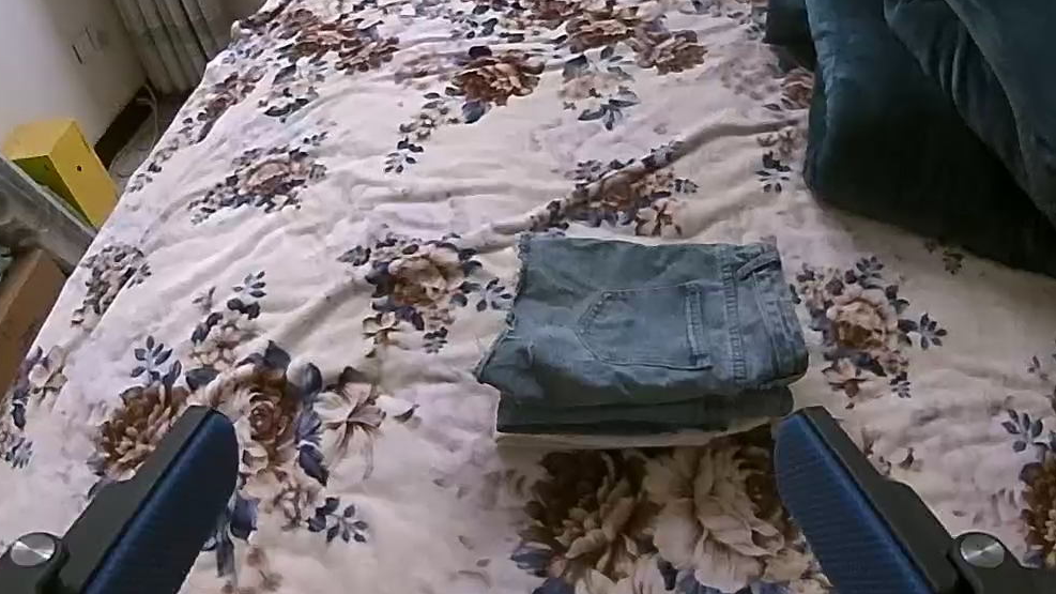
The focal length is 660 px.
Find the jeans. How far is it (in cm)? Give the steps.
Pixel: (625, 338)
Endpoints: (502, 333), (804, 344)
Apparent size = √((804 - 502)² + (344 - 333)²) = 302 px
Real size ≈ 16.9 cm
Depth = focal length × real size / apparent size = 660 × 16.9 / 302 = 36.9 cm
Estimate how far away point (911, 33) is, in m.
0.447
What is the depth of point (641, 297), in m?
0.390
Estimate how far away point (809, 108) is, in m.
0.549
